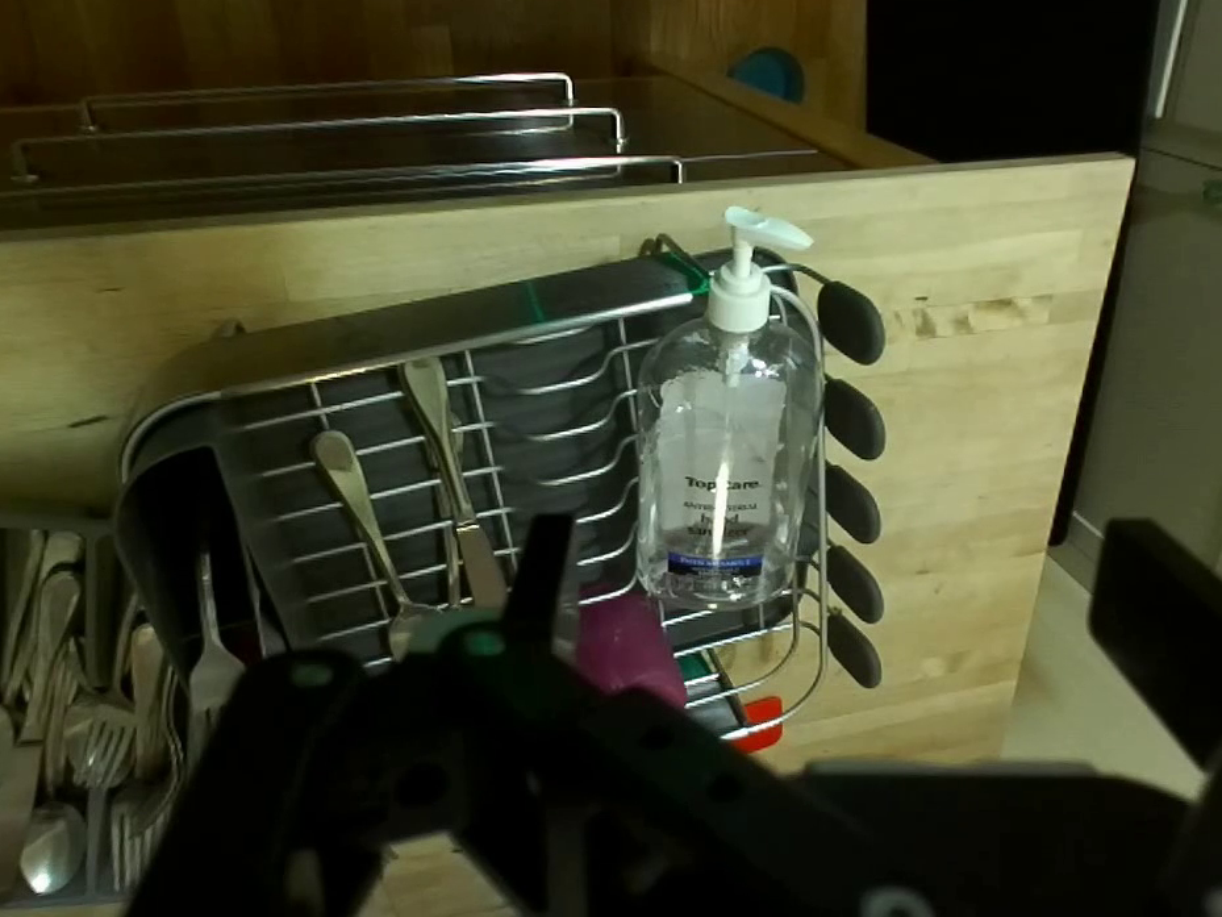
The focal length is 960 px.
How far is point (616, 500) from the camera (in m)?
0.58
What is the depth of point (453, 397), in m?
0.55
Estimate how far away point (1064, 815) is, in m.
0.09
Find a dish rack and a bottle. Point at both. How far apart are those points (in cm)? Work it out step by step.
Dish rack: pixel (557, 461), depth ≈ 55.9 cm
Bottle: pixel (732, 372), depth ≈ 48.2 cm
Offset in the image plane ≈ 10.5 cm
Depth offset = 55.9 - 48.2 = 7.7 cm
Total distance = √(offset in the image plane² + depth offset²) = √(10.5² + 7.7²) = 13.0 cm
